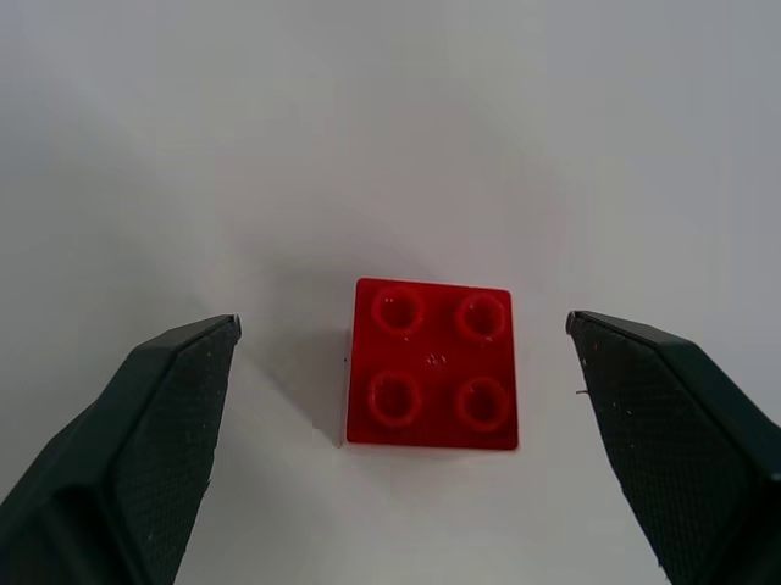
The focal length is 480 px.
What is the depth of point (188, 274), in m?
0.132
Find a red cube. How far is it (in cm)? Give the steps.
Location: (430, 365)
Endpoints: (350, 360), (514, 368)
Apparent size = √((514 − 350)² + (368 − 360)²) = 164 px
Physical size ≈ 3.3 cm
Depth = focal length × physical size ÷ apparent size = 480 × 3.3 ÷ 164 = 9.7 cm
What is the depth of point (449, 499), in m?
0.111
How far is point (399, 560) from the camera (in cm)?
10.8
